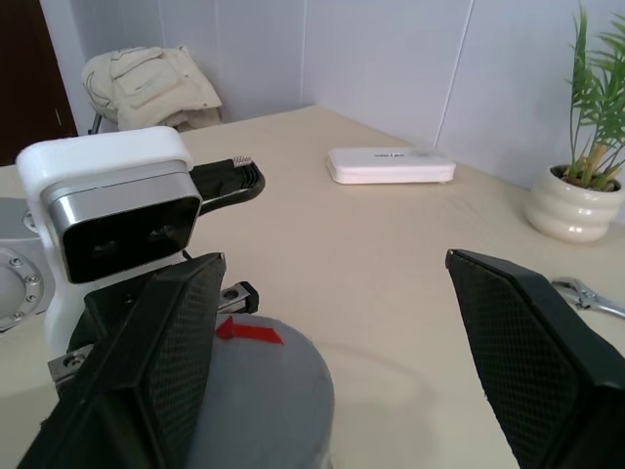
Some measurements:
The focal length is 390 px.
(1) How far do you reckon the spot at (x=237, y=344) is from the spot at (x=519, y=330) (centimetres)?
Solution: Measured point to point, the spot at (x=237, y=344) and the spot at (x=519, y=330) are 7.0 cm apart.
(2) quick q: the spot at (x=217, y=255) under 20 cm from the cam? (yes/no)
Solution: Yes.
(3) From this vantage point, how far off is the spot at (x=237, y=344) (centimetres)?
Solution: Along the camera's viewing axis, the spot at (x=237, y=344) is 10.7 cm out.
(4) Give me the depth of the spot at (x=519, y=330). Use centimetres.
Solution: From where the picture was taken, the spot at (x=519, y=330) is about 7.0 cm away.
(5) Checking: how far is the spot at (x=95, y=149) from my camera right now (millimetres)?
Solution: Relative to the camera, the spot at (x=95, y=149) sits at a depth of 113 mm.
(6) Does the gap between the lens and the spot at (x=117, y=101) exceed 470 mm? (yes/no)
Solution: Yes.
